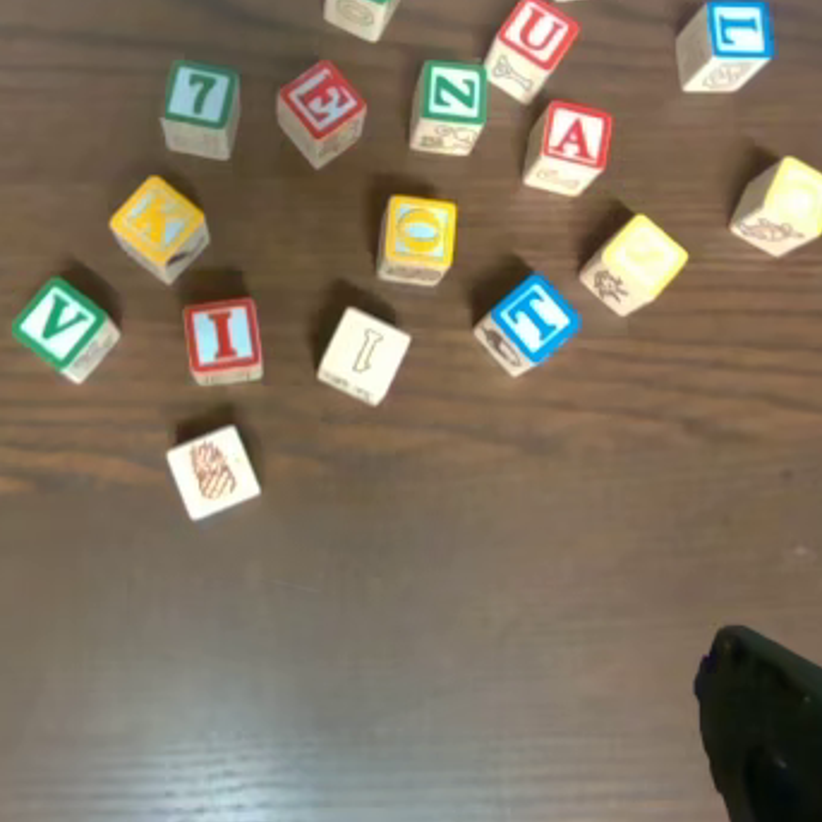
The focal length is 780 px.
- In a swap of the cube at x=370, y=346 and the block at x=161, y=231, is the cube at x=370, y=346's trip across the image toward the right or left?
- Left.
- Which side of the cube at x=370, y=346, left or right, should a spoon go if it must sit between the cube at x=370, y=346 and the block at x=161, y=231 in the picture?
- Left.
